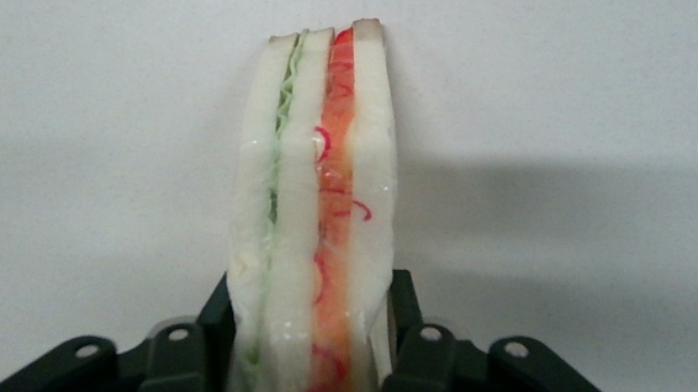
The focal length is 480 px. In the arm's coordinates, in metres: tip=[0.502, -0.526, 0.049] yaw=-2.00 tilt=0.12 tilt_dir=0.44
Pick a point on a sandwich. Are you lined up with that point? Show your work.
Sandwich: pixel (316, 231)
Where the gripper would land: (320, 291)
Gap right in the image: about 0.003 m
Gap up in the image: about 0.029 m
Image right, in the arm's axes = (cos(yaw), sin(yaw)) = (cos(-2.00), sin(-2.00)) = (-0.416, -0.909)
Image up, in the arm's axes = (-sin(yaw), cos(yaw)) = (0.909, -0.416)
Move = gap right * image right + gap up * image up = 0.003 * (-0.416, -0.909) + 0.029 * (0.909, -0.416) = (0.025, -0.015) m
New position = tip + move = (0.502, -0.526) + (0.025, -0.015) = (0.527, -0.541) m
Distance to move = sqrt(0.025^2 + (-0.015)^2) = 0.029 m
Lined up (within 0.02 m)? 0.029 >= 0.02, so no
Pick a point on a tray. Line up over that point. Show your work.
Tray: pixel (575, 58)
Where the gripper would land: (320, 291)
Gap right in the image: about 0.097 m
Gap up in the image: about 0.081 m
Image right, in the arm's axes = (cos(yaw), sin(yaw)) = (cos(-2.00), sin(-2.00)) = (-0.416, -0.909)
Image up, in the arm's axes = (-sin(yaw), cos(yaw)) = (0.909, -0.416)
Move = gap right * image right + gap up * image up = 0.097 * (-0.416, -0.909) + 0.081 * (0.909, -0.416) = (0.033, -0.122) m
New position = tip + move = (0.502, -0.526) + (0.033, -0.122) = (0.535, -0.648) m
Distance to move = sqrt(0.033^2 + (-0.122)^2) = 0.126 m
Already lined up (within 0.02 m)? 0.126 >= 0.02, so no
